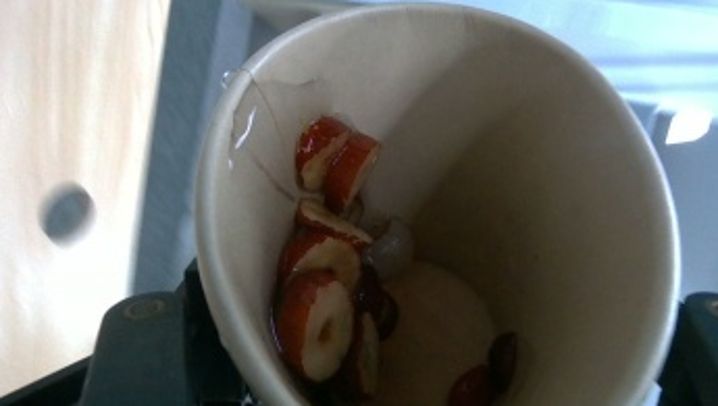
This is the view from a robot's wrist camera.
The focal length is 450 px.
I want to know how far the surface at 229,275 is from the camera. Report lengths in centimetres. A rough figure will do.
Roughly 7 cm
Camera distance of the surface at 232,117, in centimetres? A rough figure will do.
Roughly 8 cm
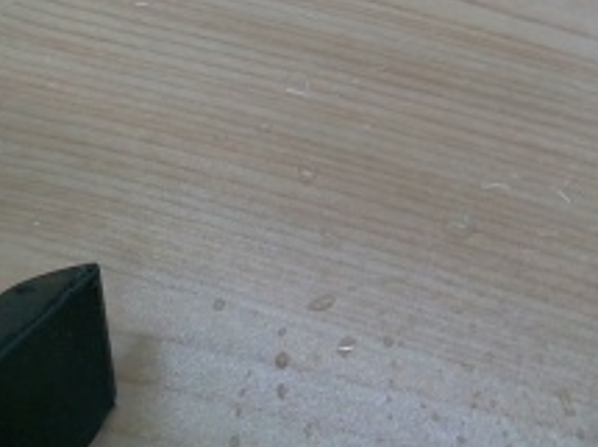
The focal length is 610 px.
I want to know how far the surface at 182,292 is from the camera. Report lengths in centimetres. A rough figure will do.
Roughly 11 cm
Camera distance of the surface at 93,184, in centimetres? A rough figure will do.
Roughly 12 cm
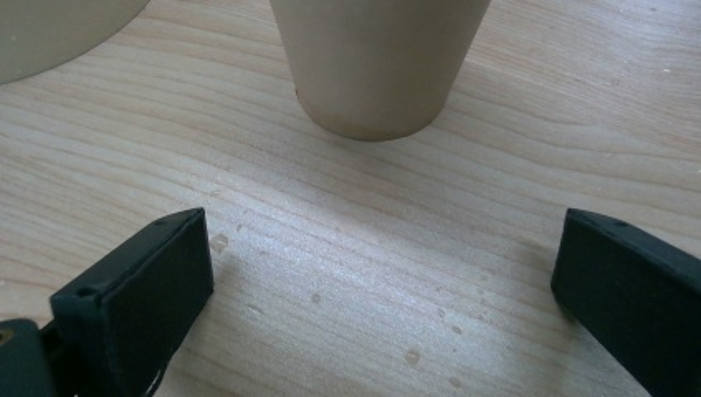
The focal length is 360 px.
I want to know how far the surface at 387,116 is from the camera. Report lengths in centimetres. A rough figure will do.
Roughly 11 cm
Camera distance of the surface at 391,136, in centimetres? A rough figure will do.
Roughly 12 cm
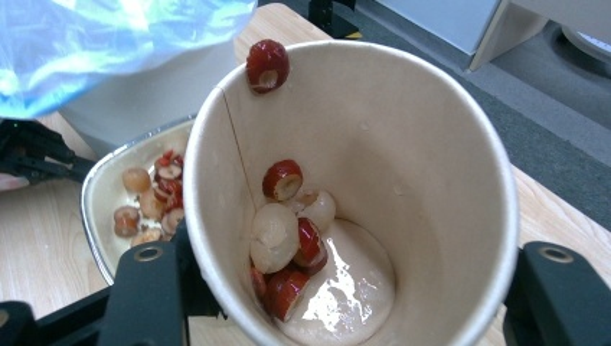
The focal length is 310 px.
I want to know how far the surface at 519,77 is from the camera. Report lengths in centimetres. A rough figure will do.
Roughly 144 cm
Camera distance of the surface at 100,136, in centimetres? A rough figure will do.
Roughly 31 cm
